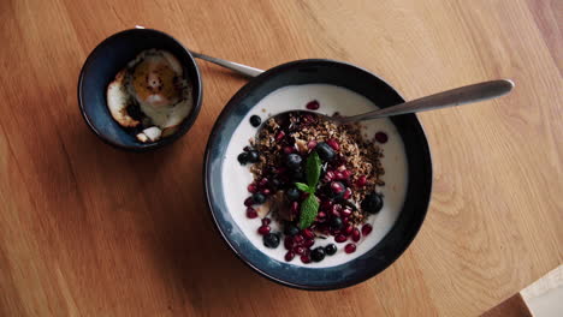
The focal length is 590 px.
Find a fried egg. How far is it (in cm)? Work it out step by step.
Location: (150, 95)
Edges: (140, 139), (161, 51)
Size in pixels = sqrt((161 - 140)^2 + (139 - 51)^2) = 90 px
Actual size ≈ 7.3 cm
Distance = focal length * actual size / size in pixels = 590 * 7.3 / 90 = 47.9 cm
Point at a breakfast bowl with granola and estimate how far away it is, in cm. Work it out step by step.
Location: (315, 175)
Edges: (253, 79), (378, 271)
Size in pixels = sqrt((378 - 253)^2 + (271 - 79)^2) = 229 px
Actual size ≈ 17.6 cm
Distance = focal length * actual size / size in pixels = 590 * 17.6 / 229 = 45.3 cm
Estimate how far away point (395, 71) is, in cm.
48.1
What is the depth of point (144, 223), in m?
0.47
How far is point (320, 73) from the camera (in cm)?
45.2
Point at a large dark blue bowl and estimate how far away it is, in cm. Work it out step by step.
Location: (414, 175)
Edges: (265, 72), (375, 274)
Size in pixels = sqrt((375 - 265)^2 + (274 - 72)^2) = 230 px
Actual size ≈ 17.2 cm
Distance = focal length * actual size / size in pixels = 590 * 17.2 / 230 = 44.1 cm
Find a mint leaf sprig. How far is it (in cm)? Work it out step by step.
Location: (309, 189)
Edges: (306, 227), (314, 151)
Size in pixels = sqrt((314 - 306)^2 + (227 - 151)^2) = 76 px
Actual size ≈ 5.6 cm
Distance = focal length * actual size / size in pixels = 590 * 5.6 / 76 = 43.5 cm
